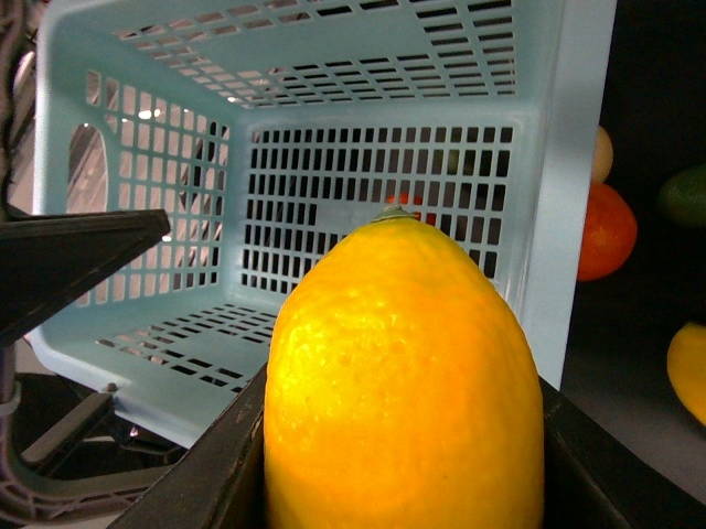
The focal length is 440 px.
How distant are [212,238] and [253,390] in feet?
1.41

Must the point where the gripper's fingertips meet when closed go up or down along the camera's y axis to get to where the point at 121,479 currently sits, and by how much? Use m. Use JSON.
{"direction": "down", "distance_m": 0.079}

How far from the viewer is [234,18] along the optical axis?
0.29 meters

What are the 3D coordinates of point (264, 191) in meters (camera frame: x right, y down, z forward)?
(-0.097, -0.086, 0.479)

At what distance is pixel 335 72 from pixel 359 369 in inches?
13.21

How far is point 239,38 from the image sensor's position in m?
0.32

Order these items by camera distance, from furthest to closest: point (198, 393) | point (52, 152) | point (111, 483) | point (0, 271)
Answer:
1. point (52, 152)
2. point (198, 393)
3. point (111, 483)
4. point (0, 271)

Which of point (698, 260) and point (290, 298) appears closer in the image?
point (290, 298)

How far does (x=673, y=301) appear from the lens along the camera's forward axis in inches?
15.50

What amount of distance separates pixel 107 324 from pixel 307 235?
0.660 ft

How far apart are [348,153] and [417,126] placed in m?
0.07

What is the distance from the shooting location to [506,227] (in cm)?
36.4

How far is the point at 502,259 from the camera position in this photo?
0.37 meters

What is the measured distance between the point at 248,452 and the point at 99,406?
0.857 ft

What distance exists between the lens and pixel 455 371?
0.207ft

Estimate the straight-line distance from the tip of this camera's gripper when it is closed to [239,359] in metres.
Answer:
0.27

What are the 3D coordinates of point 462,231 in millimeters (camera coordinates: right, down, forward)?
(96, -33, 386)

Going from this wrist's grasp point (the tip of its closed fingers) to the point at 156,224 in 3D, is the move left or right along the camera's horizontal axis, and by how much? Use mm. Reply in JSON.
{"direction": "left", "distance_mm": 86}

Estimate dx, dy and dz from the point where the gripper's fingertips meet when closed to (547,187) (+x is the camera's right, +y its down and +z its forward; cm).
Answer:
(6.7, -5.4, 6.8)

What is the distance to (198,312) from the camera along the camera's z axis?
453 millimetres

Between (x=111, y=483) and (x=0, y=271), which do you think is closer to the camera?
(x=0, y=271)

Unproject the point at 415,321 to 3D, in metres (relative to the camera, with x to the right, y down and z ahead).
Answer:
(0.009, 0.008, 0.065)

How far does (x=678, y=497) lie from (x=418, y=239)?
0.05 meters

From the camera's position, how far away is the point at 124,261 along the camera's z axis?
0.556 ft

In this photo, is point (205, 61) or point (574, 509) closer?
point (574, 509)

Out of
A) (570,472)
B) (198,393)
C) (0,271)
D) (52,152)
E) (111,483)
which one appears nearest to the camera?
(570,472)

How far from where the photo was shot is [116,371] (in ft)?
1.04
